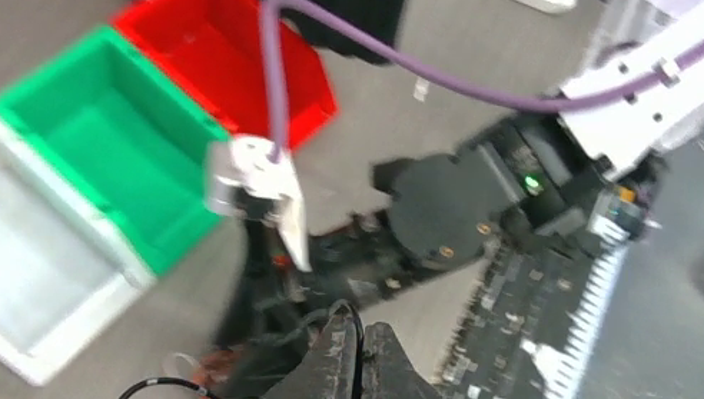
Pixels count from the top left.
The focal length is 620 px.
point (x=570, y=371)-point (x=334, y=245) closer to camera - point (x=334, y=245)
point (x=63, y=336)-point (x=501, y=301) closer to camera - point (x=63, y=336)
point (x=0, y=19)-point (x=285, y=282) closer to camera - point (x=285, y=282)
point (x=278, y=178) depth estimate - 0.344 meters
